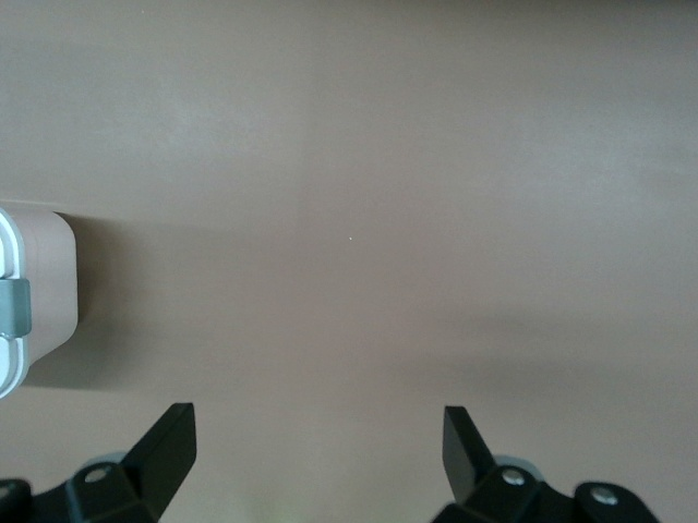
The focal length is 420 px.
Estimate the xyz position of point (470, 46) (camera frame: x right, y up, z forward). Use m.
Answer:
(0.157, 0.286, 0.552)

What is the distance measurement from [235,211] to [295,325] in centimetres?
18.1

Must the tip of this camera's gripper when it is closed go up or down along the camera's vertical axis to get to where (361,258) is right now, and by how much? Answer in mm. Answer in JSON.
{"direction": "up", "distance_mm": 66}

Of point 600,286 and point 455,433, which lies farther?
point 600,286

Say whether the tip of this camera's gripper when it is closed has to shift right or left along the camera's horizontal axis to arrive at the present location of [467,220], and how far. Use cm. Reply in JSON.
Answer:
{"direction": "right", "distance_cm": 17.1}

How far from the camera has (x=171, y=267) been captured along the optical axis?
59.5cm

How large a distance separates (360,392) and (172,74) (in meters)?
0.51

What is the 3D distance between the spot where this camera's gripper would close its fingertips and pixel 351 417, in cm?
49.6

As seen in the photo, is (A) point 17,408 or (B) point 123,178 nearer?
(B) point 123,178

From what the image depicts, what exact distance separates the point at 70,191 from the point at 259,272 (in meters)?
0.28

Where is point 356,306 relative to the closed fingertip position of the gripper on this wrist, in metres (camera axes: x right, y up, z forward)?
(0.017, -0.002, 0.440)

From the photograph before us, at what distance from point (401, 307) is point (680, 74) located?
0.48 m

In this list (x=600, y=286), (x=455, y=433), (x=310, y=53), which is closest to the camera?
(x=455, y=433)

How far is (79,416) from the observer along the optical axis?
0.63 m

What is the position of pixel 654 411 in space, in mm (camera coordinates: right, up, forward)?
(455, -223, 627)

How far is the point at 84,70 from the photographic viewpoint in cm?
55.6

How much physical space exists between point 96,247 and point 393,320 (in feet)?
1.42

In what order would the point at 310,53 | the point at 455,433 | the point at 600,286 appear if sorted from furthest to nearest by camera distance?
1. the point at 600,286
2. the point at 310,53
3. the point at 455,433

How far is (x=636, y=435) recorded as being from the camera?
633 millimetres

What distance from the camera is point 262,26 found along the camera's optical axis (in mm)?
549

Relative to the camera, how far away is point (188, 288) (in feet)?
1.97

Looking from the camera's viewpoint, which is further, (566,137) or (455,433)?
(566,137)

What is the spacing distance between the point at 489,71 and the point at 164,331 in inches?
22.79

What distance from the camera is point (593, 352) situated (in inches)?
24.17

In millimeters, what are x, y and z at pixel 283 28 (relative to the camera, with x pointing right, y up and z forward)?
(-90, 307, 549)

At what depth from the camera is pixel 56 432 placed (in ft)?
2.07

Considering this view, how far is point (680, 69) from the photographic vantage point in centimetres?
55.7
